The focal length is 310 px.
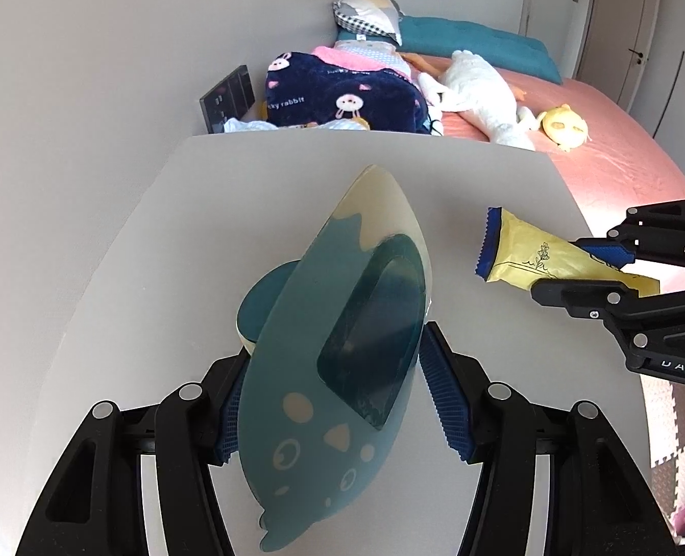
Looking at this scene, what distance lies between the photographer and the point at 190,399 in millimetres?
69

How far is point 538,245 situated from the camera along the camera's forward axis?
13.9 centimetres

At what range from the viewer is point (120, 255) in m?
0.25

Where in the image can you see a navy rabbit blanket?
(341, 98)

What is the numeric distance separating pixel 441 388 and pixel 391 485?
0.10m

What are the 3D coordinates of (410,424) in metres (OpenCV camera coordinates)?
(0.039, 0.086, 0.166)

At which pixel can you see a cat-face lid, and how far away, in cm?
[341, 343], 6.9 cm

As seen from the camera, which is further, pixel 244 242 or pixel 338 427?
pixel 244 242

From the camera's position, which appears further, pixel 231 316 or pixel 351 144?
pixel 351 144

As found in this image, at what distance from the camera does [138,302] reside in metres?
0.22

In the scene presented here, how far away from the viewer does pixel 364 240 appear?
0.246 feet

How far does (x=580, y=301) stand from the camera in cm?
12.1

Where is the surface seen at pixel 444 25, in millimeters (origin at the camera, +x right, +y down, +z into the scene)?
(589, -1454, 1317)

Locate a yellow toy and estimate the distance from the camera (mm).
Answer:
[565, 126], 807 mm

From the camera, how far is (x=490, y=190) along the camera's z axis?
11.13 inches

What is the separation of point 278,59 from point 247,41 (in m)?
0.09

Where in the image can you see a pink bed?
(616, 149)

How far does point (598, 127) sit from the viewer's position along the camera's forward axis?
1.00m

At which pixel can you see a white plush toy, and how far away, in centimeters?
(479,88), 81.4 centimeters

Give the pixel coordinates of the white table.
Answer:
(193,221)

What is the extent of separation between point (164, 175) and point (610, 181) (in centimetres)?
123.9

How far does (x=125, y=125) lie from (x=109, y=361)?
23.5cm

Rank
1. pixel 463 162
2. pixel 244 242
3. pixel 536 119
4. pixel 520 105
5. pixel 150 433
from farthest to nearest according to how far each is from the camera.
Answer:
1. pixel 520 105
2. pixel 536 119
3. pixel 463 162
4. pixel 244 242
5. pixel 150 433
